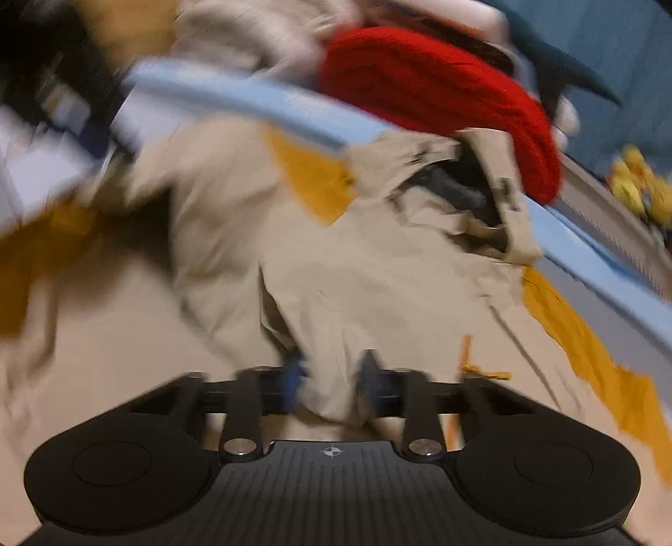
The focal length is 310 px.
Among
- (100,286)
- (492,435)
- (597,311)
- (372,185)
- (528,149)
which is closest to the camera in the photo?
(492,435)

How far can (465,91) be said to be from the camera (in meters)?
0.470

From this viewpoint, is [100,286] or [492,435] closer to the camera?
[492,435]

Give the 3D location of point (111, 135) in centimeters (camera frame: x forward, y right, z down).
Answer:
(13.6, -13.1, -8.8)

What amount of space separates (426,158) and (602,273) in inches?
19.17

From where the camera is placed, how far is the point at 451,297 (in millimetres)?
264

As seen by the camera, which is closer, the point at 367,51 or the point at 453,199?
the point at 453,199

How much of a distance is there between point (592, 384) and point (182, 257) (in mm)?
394

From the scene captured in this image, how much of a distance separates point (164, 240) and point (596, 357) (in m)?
0.469

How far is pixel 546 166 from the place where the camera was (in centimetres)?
49.2

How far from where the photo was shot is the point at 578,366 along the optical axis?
0.252m

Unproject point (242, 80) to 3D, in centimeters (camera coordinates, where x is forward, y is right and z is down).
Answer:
(56.2, -19.9, -44.7)

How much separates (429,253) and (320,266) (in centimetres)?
14.1

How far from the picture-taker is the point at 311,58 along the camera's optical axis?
57.4cm

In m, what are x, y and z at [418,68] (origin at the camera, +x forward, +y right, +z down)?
(0.485, 0.161, -0.415)

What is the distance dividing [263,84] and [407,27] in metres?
0.361

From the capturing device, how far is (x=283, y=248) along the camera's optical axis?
219mm

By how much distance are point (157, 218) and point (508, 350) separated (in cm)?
32.5

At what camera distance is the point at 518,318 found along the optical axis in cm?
26.9

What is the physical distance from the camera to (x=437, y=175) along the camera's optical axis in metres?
0.393

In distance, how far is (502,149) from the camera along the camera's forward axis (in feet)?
1.241

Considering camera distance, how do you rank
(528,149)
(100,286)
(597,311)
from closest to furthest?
(100,286) → (597,311) → (528,149)

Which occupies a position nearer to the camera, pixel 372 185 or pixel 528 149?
pixel 372 185
